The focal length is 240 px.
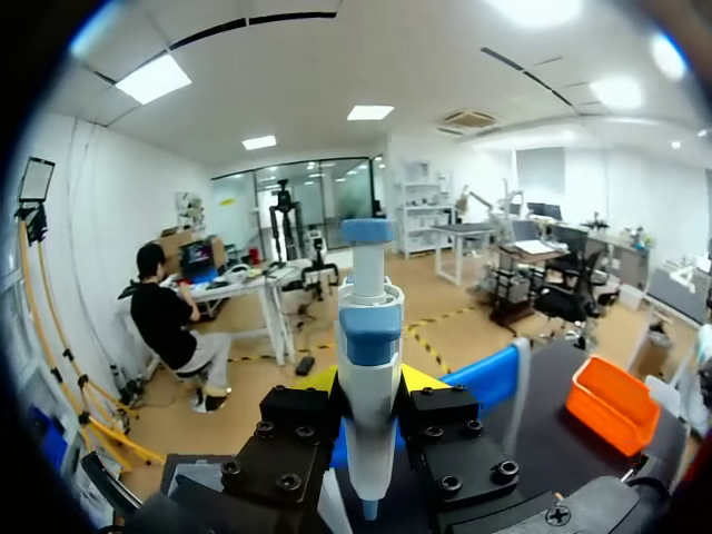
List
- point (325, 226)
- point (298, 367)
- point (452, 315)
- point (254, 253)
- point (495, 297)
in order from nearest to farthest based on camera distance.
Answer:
1. point (298, 367)
2. point (495, 297)
3. point (452, 315)
4. point (254, 253)
5. point (325, 226)

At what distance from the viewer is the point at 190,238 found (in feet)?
9.28

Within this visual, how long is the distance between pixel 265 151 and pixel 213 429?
507.0 cm

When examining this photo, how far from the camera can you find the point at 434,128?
378.7 cm

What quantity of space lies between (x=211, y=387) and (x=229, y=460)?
128.3 centimetres

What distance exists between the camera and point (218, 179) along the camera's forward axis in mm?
4452

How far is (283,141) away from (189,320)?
4.11 meters

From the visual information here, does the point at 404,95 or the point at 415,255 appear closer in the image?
the point at 404,95

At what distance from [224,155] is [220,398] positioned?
4.59 meters

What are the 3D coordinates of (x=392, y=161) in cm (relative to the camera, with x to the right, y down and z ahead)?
(47.5, -229.5, 423.3)

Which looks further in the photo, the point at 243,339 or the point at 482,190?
the point at 482,190

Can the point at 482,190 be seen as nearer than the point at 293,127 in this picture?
No

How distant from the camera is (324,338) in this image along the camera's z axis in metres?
2.15

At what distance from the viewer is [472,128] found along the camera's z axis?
11.479 feet

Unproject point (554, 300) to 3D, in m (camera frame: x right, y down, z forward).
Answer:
(1.286, 0.154, 1.255)

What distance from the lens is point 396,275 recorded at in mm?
3625

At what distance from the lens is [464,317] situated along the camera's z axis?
2.25 meters

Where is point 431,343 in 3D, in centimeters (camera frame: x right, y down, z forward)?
(54.0, 55.3, 192.6)

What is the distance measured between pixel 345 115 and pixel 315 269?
288.8cm

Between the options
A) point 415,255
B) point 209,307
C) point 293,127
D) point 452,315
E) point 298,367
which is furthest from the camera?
point 415,255

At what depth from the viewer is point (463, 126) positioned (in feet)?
11.26

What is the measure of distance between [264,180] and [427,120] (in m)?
3.80

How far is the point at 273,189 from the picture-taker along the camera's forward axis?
4.95 meters
